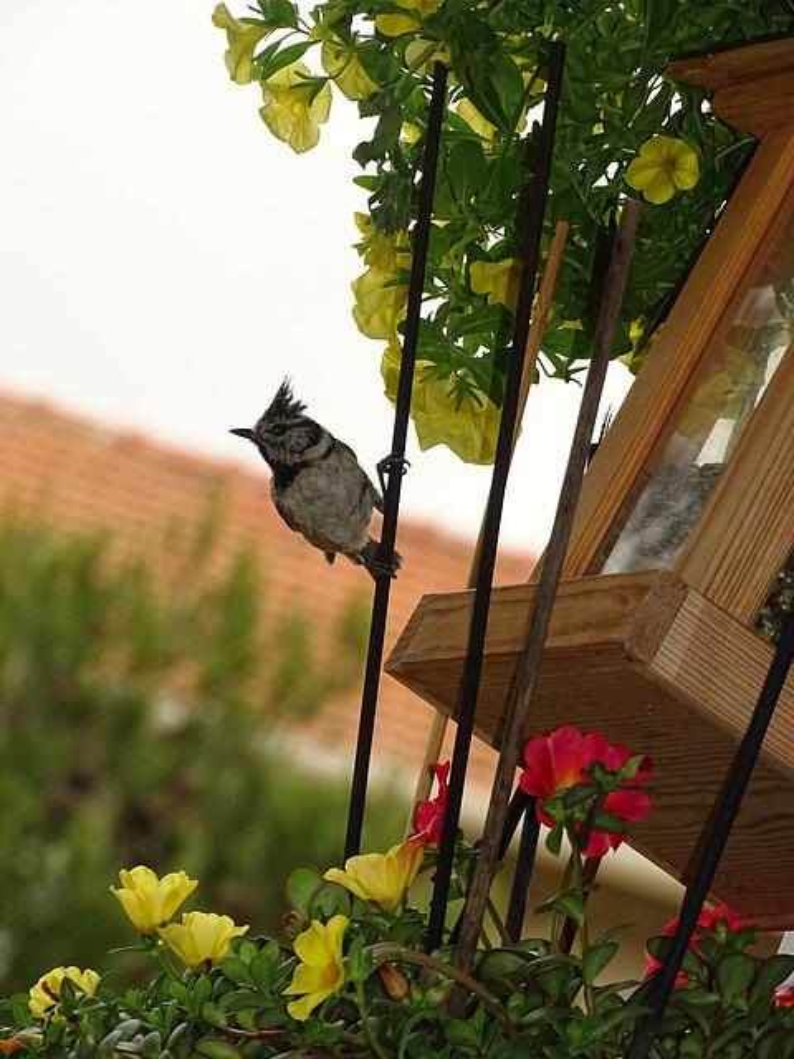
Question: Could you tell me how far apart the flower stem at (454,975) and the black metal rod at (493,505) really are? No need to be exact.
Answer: 27 centimeters

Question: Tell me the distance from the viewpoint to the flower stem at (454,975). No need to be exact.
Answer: 108 centimeters

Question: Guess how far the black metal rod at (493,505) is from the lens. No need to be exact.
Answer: 118 centimeters

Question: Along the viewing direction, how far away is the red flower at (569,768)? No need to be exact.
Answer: 115 centimeters

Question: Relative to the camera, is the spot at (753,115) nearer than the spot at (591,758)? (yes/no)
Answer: no

